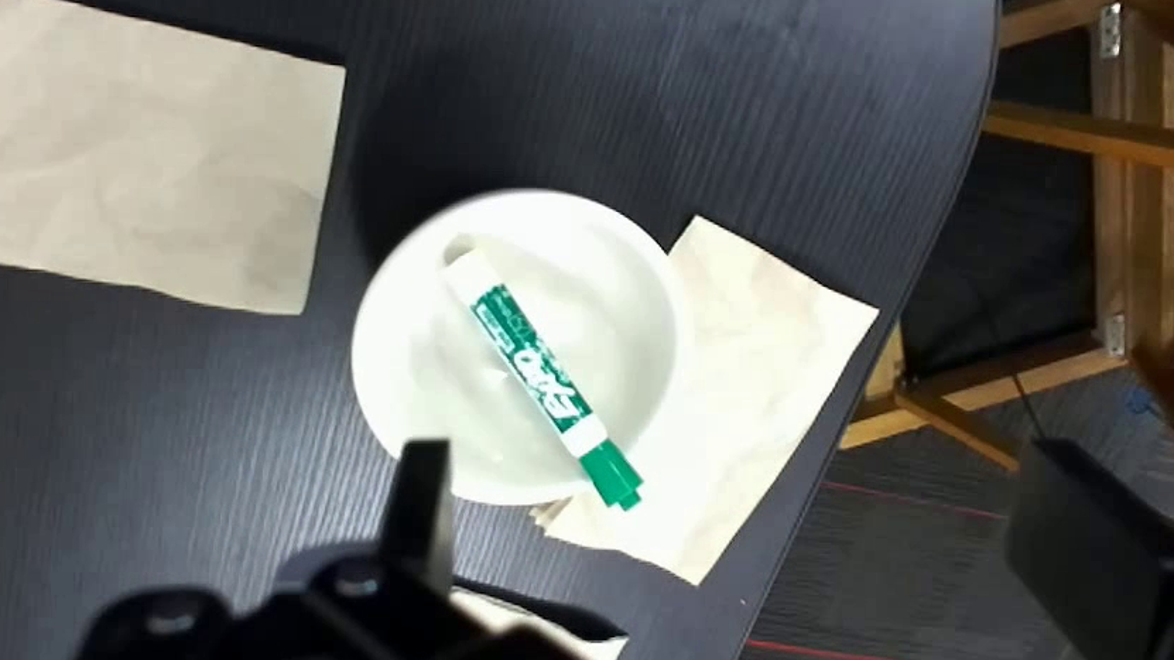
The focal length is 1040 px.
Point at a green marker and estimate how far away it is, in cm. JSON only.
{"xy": [472, 277], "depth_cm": 42.2}
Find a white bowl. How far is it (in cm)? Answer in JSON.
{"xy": [578, 263], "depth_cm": 42.7}
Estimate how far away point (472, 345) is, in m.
0.44
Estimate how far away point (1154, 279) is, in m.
1.48
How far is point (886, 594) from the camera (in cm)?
182.4
